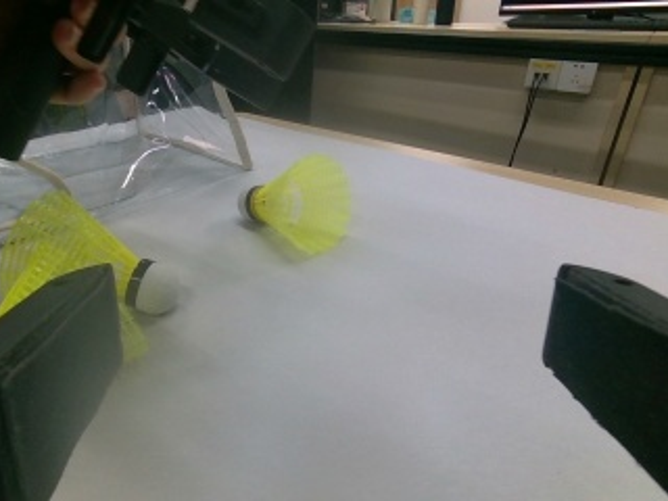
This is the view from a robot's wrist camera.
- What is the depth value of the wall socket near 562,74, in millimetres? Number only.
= 1321
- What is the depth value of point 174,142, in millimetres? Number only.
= 490
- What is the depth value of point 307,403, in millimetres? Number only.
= 187
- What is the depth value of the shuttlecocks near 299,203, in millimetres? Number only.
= 325
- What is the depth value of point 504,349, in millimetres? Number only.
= 225
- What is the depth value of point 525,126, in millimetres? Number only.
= 1433
